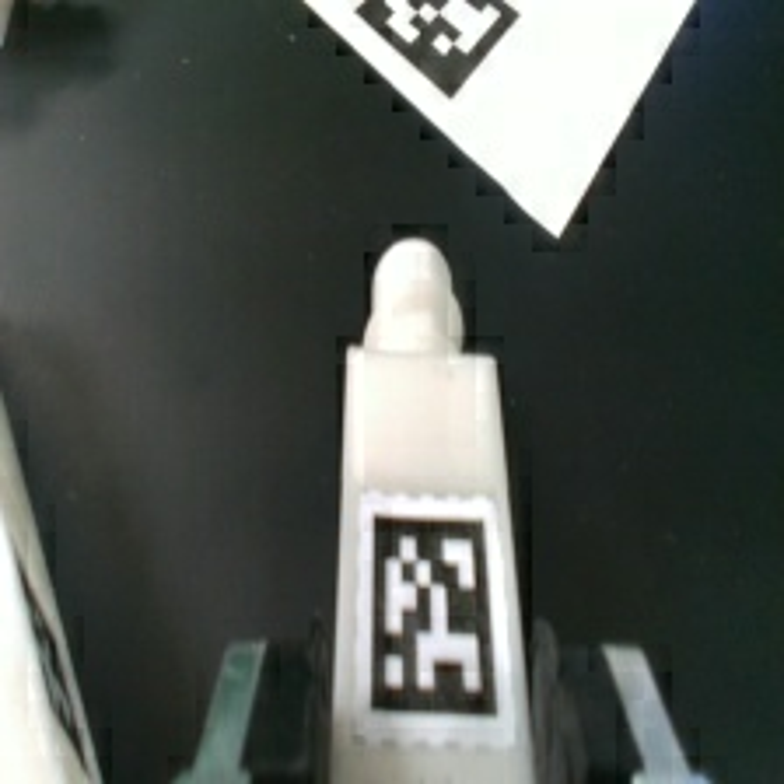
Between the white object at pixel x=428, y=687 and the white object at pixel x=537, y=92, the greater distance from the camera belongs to the white object at pixel x=537, y=92.
